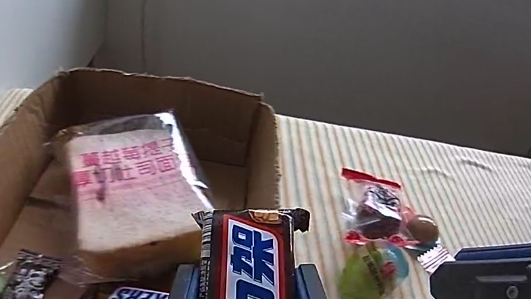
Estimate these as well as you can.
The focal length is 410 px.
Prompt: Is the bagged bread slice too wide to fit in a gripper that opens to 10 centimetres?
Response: nope

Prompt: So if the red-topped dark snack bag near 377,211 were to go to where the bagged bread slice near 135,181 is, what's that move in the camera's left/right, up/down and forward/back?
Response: 15.9 centimetres to the left, then 2.2 centimetres up, then 4.0 centimetres back

